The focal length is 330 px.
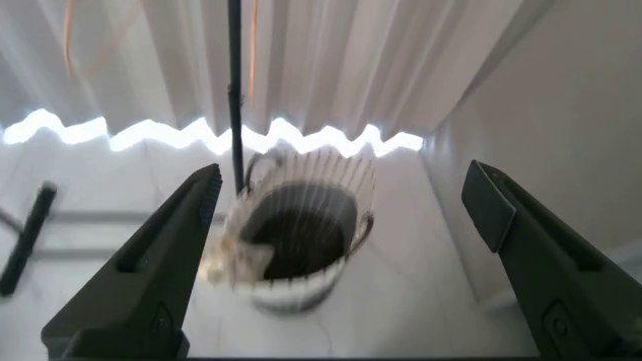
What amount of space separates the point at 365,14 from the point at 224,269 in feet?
2.998

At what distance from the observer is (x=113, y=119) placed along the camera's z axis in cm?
131.6

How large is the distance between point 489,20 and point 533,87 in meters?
0.290

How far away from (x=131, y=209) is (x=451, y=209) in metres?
1.316

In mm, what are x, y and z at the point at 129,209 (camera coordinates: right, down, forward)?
(-724, 109, 1226)

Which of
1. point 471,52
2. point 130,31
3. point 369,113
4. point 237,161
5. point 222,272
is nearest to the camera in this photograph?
point 222,272

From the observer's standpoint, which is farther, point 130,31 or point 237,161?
point 130,31

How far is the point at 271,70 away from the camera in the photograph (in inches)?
48.07

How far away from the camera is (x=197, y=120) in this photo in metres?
1.414

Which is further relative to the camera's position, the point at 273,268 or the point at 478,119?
the point at 478,119

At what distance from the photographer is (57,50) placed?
108.5 cm

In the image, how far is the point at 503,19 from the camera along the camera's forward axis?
1175 mm

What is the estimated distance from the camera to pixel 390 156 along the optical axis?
5.251ft

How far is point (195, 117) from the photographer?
139.8 cm

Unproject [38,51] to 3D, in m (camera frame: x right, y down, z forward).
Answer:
(-0.951, -0.434, 1.076)

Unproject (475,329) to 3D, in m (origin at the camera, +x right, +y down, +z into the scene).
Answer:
(0.577, 0.555, 1.218)

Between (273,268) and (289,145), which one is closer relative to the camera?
(273,268)

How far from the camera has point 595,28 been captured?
3.216 ft

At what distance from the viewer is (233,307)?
1108 millimetres

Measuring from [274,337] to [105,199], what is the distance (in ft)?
2.664

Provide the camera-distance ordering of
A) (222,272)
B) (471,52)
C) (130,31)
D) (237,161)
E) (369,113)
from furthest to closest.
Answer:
(369,113) → (471,52) → (130,31) → (237,161) → (222,272)

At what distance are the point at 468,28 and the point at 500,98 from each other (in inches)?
11.89

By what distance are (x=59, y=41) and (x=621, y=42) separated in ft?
5.654
